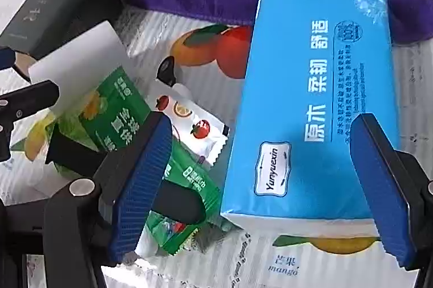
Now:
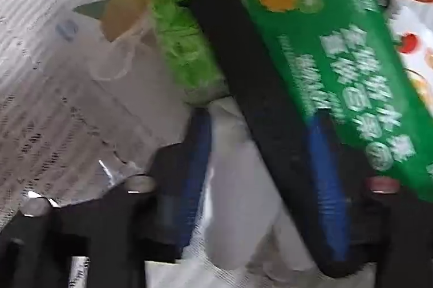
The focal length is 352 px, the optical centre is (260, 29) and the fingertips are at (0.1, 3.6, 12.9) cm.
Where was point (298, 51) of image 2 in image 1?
[103, 137]
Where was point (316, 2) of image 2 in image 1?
[104, 104]
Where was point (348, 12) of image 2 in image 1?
[119, 102]
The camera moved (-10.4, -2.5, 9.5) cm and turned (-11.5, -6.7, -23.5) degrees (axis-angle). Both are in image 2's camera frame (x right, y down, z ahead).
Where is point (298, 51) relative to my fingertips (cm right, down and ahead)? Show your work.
Same point in image 1: (103, 137)
Lens distortion: too large to triangulate
Estimated depth ≈ 13.4 cm
Right of the camera = (x - centre x) * depth / focal length = (298 - 260) * 13.4 / 352 = 1.4 cm
Down from the camera = (y - centre y) * depth / focal length = (51 - 29) * 13.4 / 352 = 0.8 cm
From the fingertips = (right, down, depth) - fingertips = (1.4, 0.8, 13.4) - (0.1, 3.6, 12.9) = (1.3, -2.8, 0.5) cm
Between the fingers? no
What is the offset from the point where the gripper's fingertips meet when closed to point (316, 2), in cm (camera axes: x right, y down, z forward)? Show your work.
Same point in image 1: (104, 104)
Lens distortion: too large to triangulate
Estimated depth ≈ 14.0 cm
Right of the camera = (x - centre x) * depth / focal length = (316 - 260) * 14.0 / 352 = 2.2 cm
Down from the camera = (y - centre y) * depth / focal length = (2 - 29) * 14.0 / 352 = -1.1 cm
From the fingertips = (right, down, depth) - fingertips = (2.2, -1.1, 14.0) - (0.1, 3.6, 12.9) = (2.1, -4.7, 1.1) cm
Between the fingers? no
